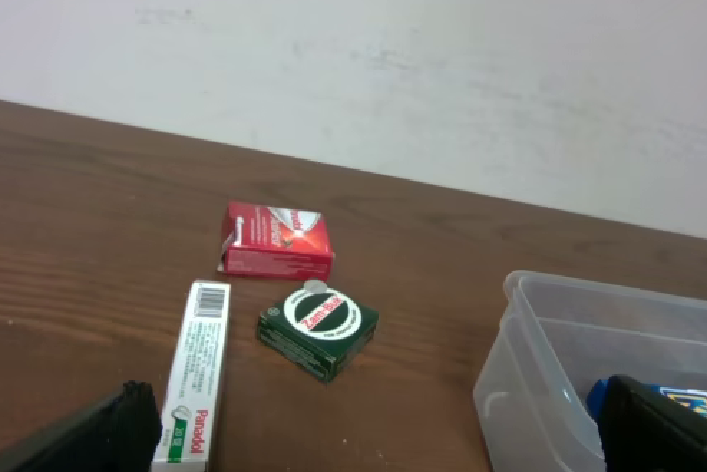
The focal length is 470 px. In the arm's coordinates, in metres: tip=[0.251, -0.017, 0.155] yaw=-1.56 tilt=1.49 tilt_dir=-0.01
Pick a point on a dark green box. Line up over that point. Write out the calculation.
Dark green box: at (317, 327)
Where the gripper would land: below the picture
Gap right in the picture ≈ 0.003 m
Gap up in the picture ≈ 0.179 m
Picture right, in the arm's axes = (cos(yaw), sin(yaw)) = (cos(-1.56), sin(-1.56)) = (0.011, -1.000)
Picture up, in the arm's axes = (-sin(yaw), cos(yaw)) = (1.000, 0.011)
Move = gap right × picture right + gap up × picture up = 0.003 × (0.011, -1.000) + 0.179 × (1.000, 0.011) = (0.179, -0.001) m
Target = tip + move = (0.251, -0.017) + (0.179, -0.001) = (0.430, -0.018) m
Length of the move = √(0.179² + (-0.001)²) = 0.179 m
Lined up already (within 0.02 m)? 0.179 ≥ 0.02, so no
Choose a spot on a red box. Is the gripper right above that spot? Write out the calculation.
Red box: at (276, 246)
Where the gripper would land: below the picture
Gap right in the picture ≈ -0.040 m
Gap up in the picture ≈ 0.257 m
Picture right, in the arm's axes = (cos(yaw), sin(yaw)) = (cos(-1.56), sin(-1.56)) = (0.011, -1.000)
Picture up, in the arm's axes = (-sin(yaw), cos(yaw)) = (1.000, 0.011)
Move = gap right × picture right + gap up × picture up = -0.040 × (0.011, -1.000) + 0.257 × (1.000, 0.011) = (0.257, 0.043) m
Target = tip + move = (0.251, -0.017) + (0.257, 0.043) = (0.508, 0.026) m
Length of the move = √(0.257² + 0.043²) = 0.261 m
Lined up (within 0.02 m)? 0.261 ≥ 0.02, so no
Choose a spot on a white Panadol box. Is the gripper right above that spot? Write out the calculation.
White Panadol box: at (190, 406)
Where the gripper would land: below the picture
Gap right in the picture ≈ -0.053 m
Gap up in the picture ≈ 0.082 m
Picture right, in the arm's axes = (cos(yaw), sin(yaw)) = (cos(-1.56), sin(-1.56)) = (0.011, -1.000)
Picture up, in the arm's axes = (-sin(yaw), cos(yaw)) = (1.000, 0.011)
Move = gap right × picture right + gap up × picture up = -0.053 × (0.011, -1.000) + 0.082 × (1.000, 0.011) = (0.081, 0.054) m
Target = tip + move = (0.251, -0.017) + (0.081, 0.054) = (0.332, 0.037) m
Length of the move = √(0.081² + 0.054²) = 0.097 m
Lined up (within 0.02 m)? 0.097 ≥ 0.02, so no
